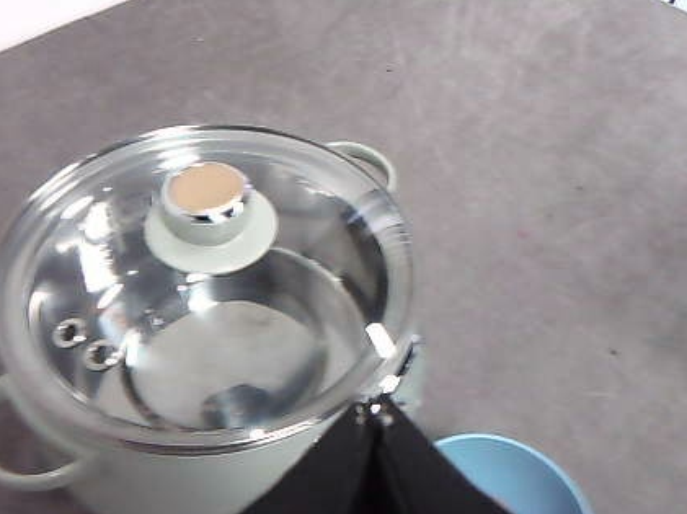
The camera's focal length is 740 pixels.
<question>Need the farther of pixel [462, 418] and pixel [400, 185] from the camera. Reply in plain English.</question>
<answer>Depth comparison of pixel [462, 418] and pixel [400, 185]: the farther is pixel [400, 185].</answer>
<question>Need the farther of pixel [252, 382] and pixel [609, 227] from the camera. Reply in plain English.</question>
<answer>Depth comparison of pixel [252, 382] and pixel [609, 227]: the farther is pixel [609, 227].</answer>
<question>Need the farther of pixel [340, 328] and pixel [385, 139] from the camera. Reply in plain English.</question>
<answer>Depth comparison of pixel [340, 328] and pixel [385, 139]: the farther is pixel [385, 139].</answer>
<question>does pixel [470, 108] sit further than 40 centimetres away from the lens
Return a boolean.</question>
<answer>true</answer>
